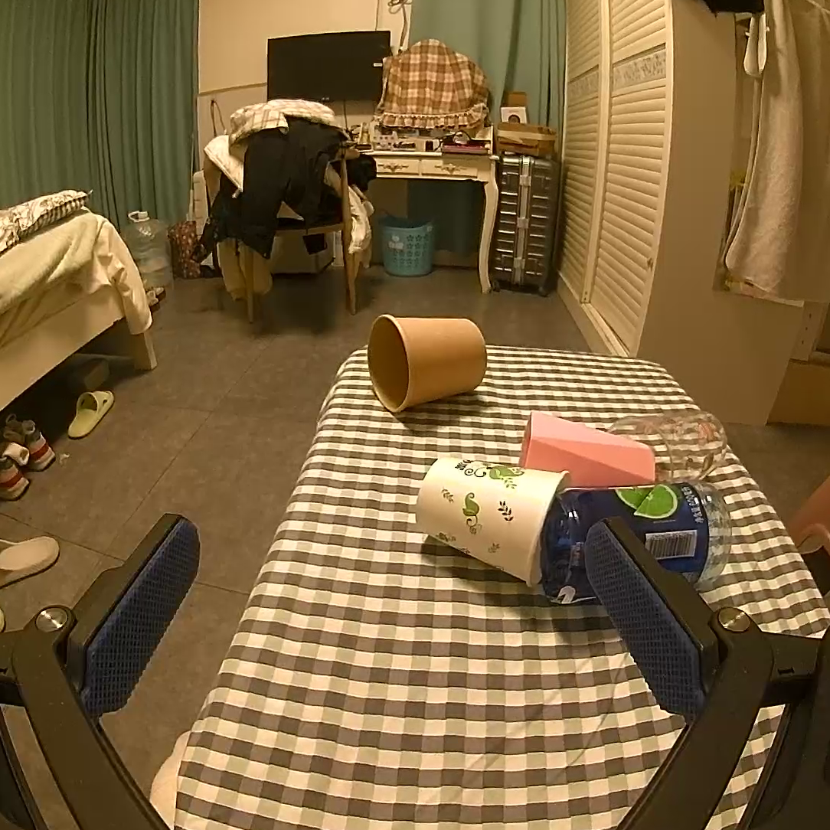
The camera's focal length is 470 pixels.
Would turning the camera left reduce the error in centring the pink cup @ (586, 452)?
no
Which side of the brown paper cup @ (426, 361) is the midpoint between the pink cup @ (586, 452) and the brown paper cup @ (426, 361), right or left?
right
Leaving out the nearer of the brown paper cup @ (426, 361) and the white leaf-print cup @ (490, 517) to the camera, is the white leaf-print cup @ (490, 517) the one left?
no
